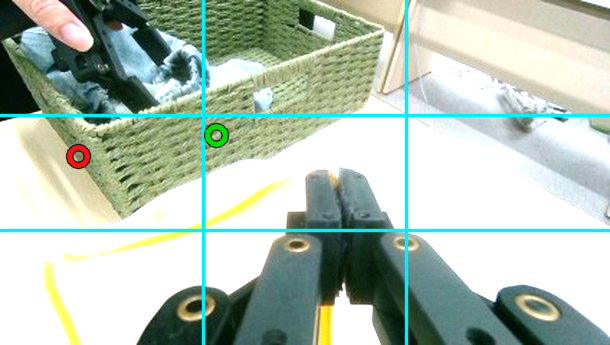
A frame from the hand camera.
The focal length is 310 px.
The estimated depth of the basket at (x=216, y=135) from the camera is 11.9 inches.
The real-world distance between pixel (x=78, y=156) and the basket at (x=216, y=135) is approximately 6.5 inches.
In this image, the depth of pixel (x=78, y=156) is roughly 13.2 inches.
